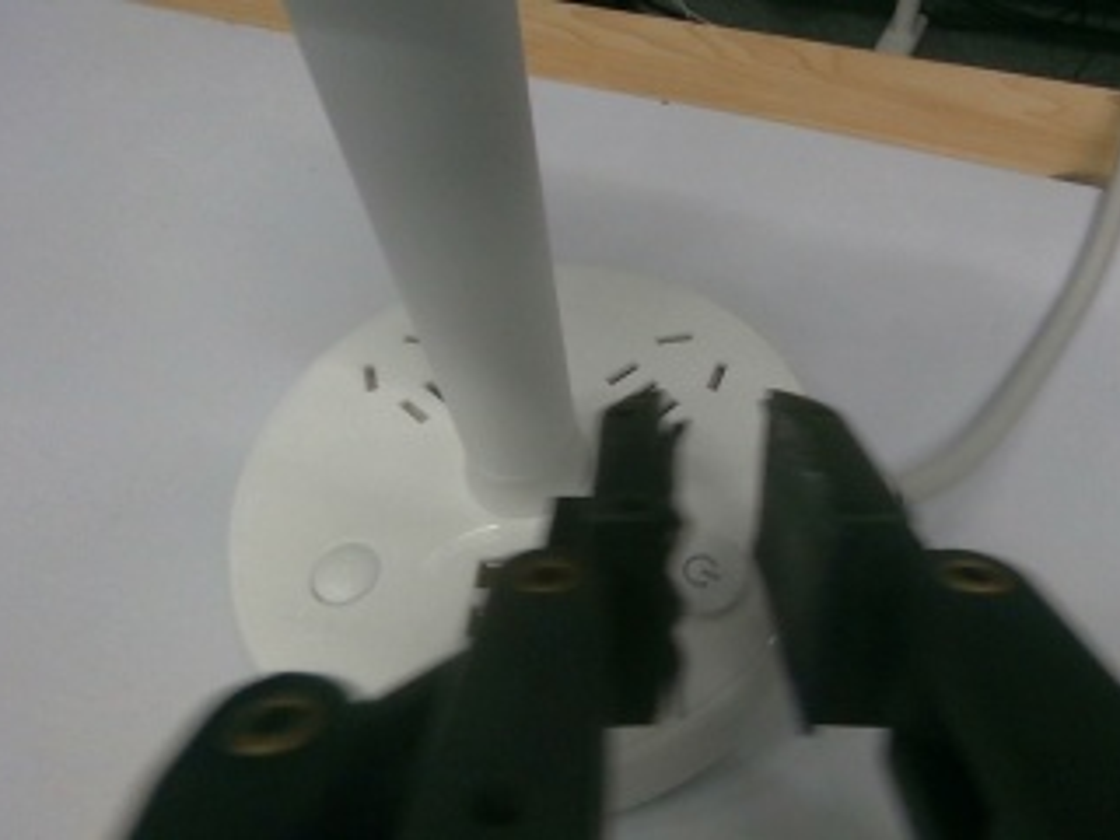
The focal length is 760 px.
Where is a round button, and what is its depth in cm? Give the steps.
Position in the image: (344, 579)
Edges: (313, 574), (376, 574)
Span in pixels = 376 - 313 = 63 px
Real span ~ 1.1 cm
Depth = focal length * real span / span in pixels = 760 * 1.1 / 63 = 13.3 cm
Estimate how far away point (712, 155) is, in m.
0.25
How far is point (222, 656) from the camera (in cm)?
15.7
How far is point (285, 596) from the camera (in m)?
0.13
